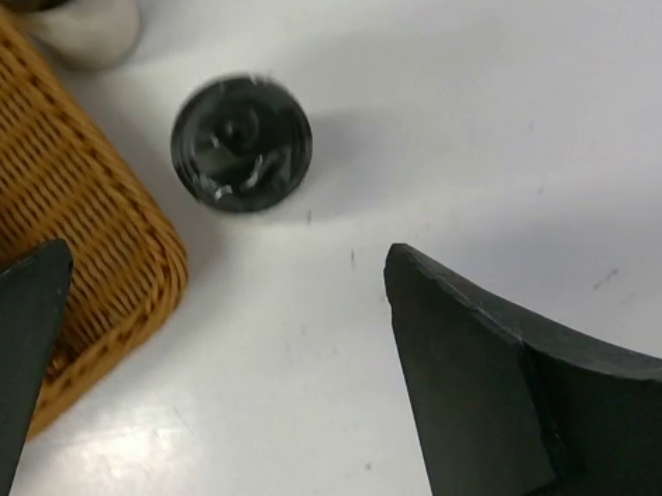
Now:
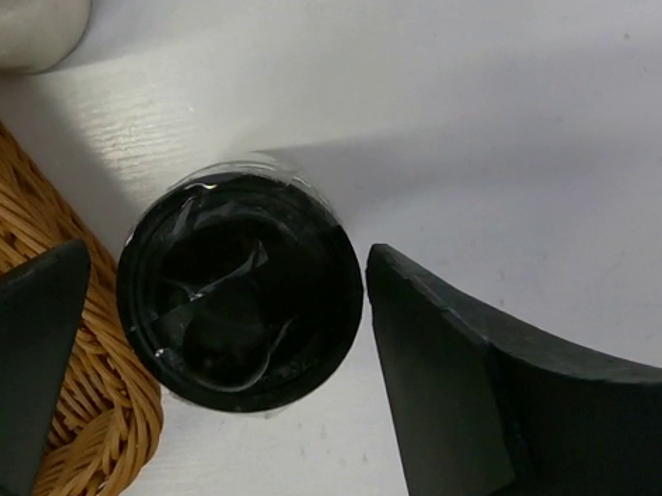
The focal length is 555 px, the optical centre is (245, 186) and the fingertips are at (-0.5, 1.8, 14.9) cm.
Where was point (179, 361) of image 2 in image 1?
[209, 182]
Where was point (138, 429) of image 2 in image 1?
[172, 280]
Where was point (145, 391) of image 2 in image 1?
[178, 253]
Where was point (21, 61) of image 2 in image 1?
[93, 57]
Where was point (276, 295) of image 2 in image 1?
[263, 138]
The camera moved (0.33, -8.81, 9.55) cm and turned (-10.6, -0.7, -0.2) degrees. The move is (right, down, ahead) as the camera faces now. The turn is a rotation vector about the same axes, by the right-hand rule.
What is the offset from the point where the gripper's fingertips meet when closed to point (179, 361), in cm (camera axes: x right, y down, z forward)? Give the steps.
Same point in image 1: (209, 182)
Lens distortion: small
Corrected for the turn = (209, 182) rotated by (10.6, 0.7, 0.2) degrees = (215, 78)
Shift in y = 78 − 361 = -283 px
Pixels from centre = 78 − 186 = -108 px
Depth = (focal length × move down − pixels from centre × move ahead) ÷ shift = (555 × (-8.81) − (-108) × 9.55) ÷ (-283) = (-4889.55 − (-1031.4)) ÷ (-283) = -3858.15 ÷ (-283) = 13.6 cm
Right of the camera = (x − centre x) × depth ÷ focal length = (179 − 245) × 13.6 ÷ 555 = -1.6 cm
Down from the camera = (y − centre y) × depth ÷ focal length = (361 − 186) × 13.6 ÷ 555 = 4.3 cm
Offset = (right, down, depth) − fingertips = (-1.6, 4.3, 13.6) − (-0.5, 1.8, 14.9) = (-1.1, 2.5, -1.3) cm
Between the fingers? maybe
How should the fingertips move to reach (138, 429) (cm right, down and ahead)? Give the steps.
Same point in image 1: (172, 280)
Lens distortion: small
Corrected for the turn = (172, 280) rotated by (10.6, 0.7, 0.2) degrees = (180, 176)
Shift in y = 176 − 429 = -253 px
Pixels from centre = 176 − 186 = -10 px
Depth = (focal length × move down − pixels from centre × move ahead) ÷ shift = (555 × (-8.81) − (-10) × 9.55) ÷ (-253) = (-4889.55 − (-95.5)) ÷ (-253) = -4794.05 ÷ (-253) = 18.9 cm
Right of the camera = (x − centre x) × depth ÷ focal length = (138 − 245) × 18.9 ÷ 555 = -3.6 cm
Down from the camera = (y − centre y) × depth ÷ focal length = (429 − 186) × 18.9 ÷ 555 = 8.3 cm
Offset = (right, down, depth) − fingertips = (-3.6, 8.3, 18.9) − (-0.5, 1.8, 14.9) = (-3.1, 6.5, 4.0) cm
Between the fingers? no
